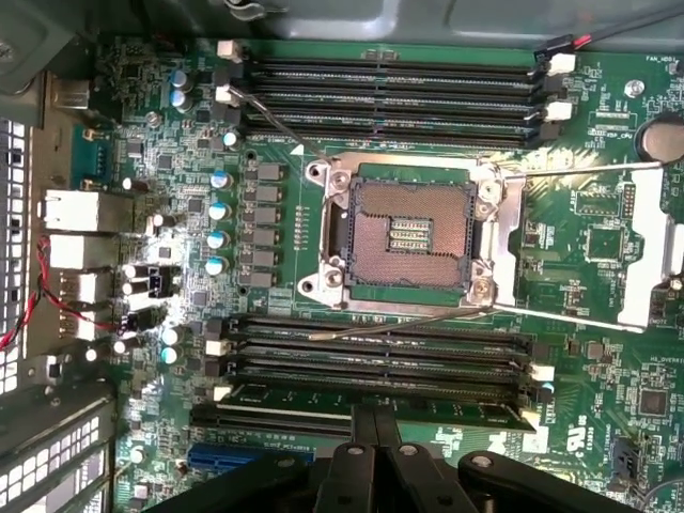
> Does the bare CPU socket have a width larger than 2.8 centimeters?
Yes.
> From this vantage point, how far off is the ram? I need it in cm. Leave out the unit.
19.5
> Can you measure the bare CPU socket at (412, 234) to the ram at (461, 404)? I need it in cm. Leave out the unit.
8.3
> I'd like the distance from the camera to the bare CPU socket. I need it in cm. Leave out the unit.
20.2
